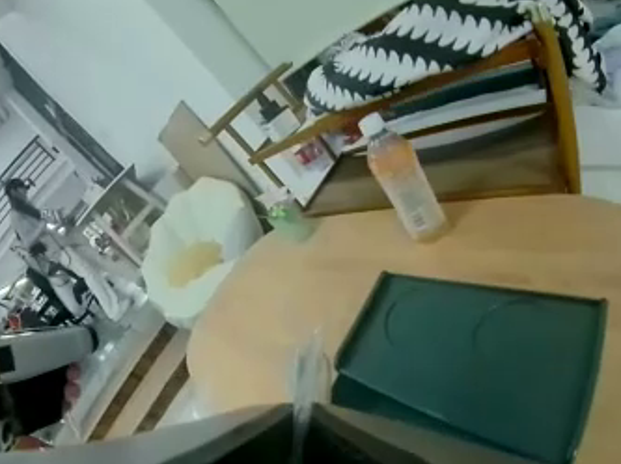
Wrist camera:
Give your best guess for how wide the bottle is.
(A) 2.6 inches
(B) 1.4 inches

A

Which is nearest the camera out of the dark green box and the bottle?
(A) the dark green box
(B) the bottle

A

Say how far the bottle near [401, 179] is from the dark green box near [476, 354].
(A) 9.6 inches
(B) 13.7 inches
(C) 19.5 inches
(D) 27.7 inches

A

